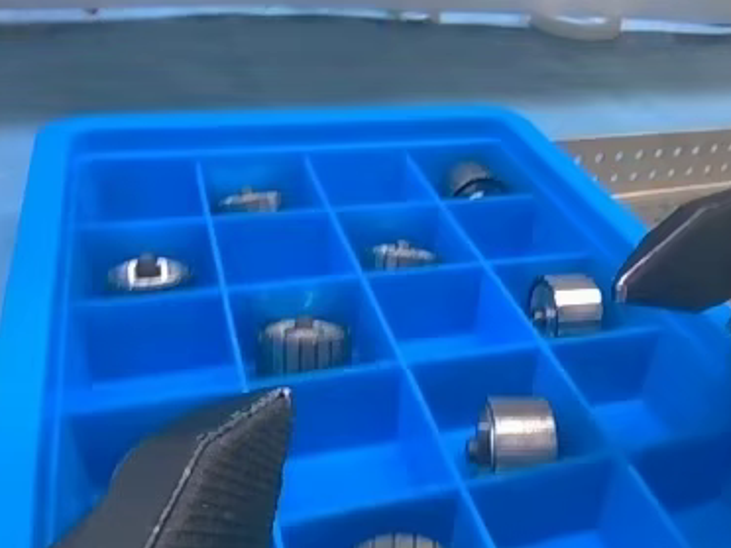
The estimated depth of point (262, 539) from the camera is 9.3 centimetres.
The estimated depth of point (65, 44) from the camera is 65.8 centimetres.
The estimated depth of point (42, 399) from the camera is 21.7 centimetres.
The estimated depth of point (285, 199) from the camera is 38.9 centimetres.
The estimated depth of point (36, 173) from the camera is 33.7 centimetres.
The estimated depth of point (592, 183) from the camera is 35.1 centimetres.
